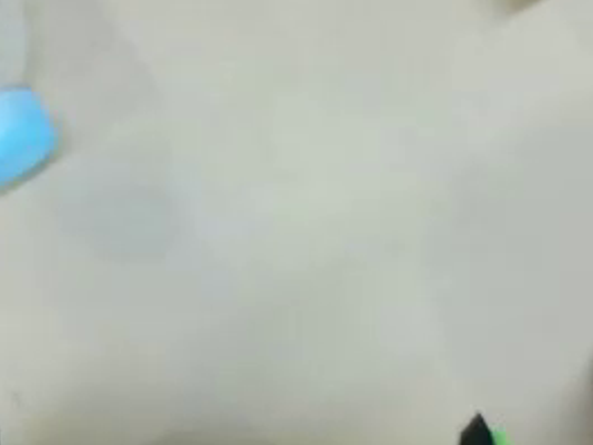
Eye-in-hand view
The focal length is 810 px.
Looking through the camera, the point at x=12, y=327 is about 0.25 m away.
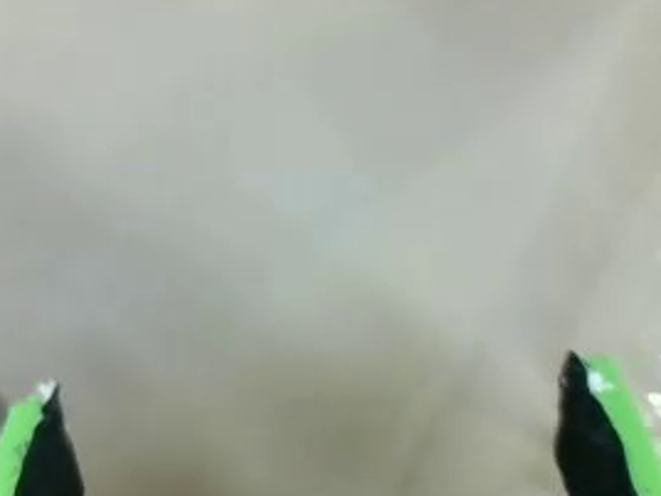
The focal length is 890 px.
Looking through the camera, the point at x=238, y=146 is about 0.26 m away.
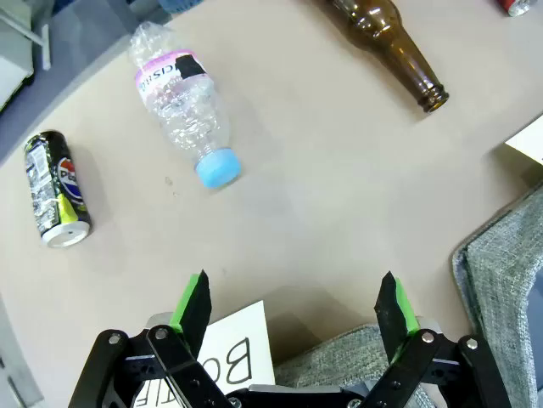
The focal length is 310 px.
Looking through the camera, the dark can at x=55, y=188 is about 0.24 m away.
